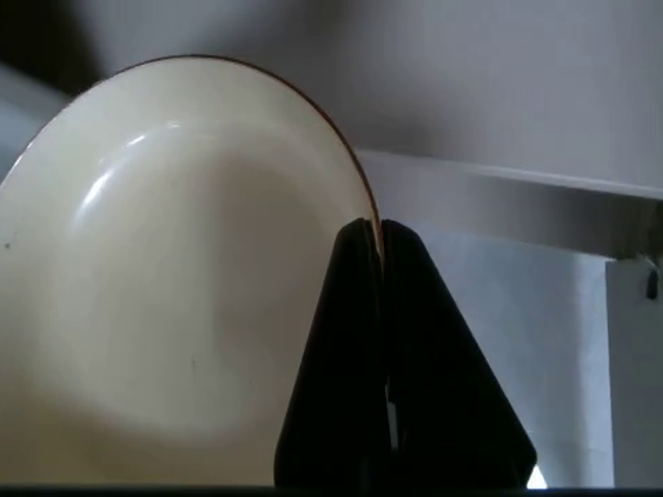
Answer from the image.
(1) Depth to the dish at (x=166, y=276), please. Measure in centimeters.
Solution: 16.8
(2) For this image, is the camera closer to the spot at pixel (x=619, y=98) or not, when compared with the spot at pixel (x=107, y=276)?
Solution: nope
(3) Work out how far the spot at pixel (x=285, y=111) is from the camera's viewpoint. Measure in centimeters.
Solution: 14.7
(4) Along the viewing direction, how far away is the spot at pixel (x=460, y=189) (centimeters)?
Solution: 50.9
